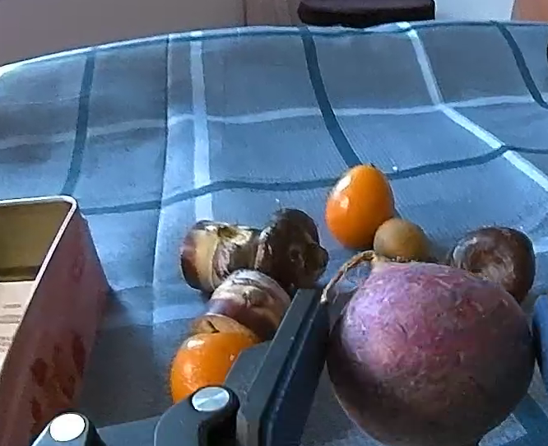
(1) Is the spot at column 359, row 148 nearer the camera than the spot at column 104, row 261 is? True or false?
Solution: False.
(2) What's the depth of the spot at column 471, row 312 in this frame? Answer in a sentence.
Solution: As far as I can tell, the spot at column 471, row 312 is 9.7 centimetres from the camera.
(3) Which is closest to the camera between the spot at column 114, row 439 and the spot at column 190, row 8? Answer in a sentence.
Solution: Measured from the camera, the closer of the spot at column 114, row 439 and the spot at column 190, row 8 is the spot at column 114, row 439.
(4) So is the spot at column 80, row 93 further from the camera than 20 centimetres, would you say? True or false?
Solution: True.
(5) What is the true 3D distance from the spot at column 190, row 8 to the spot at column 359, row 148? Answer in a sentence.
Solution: The spot at column 190, row 8 and the spot at column 359, row 148 sit about 188.8 centimetres from each other.
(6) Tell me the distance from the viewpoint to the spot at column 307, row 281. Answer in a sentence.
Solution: The spot at column 307, row 281 has a depth from the camera of 20.5 centimetres.
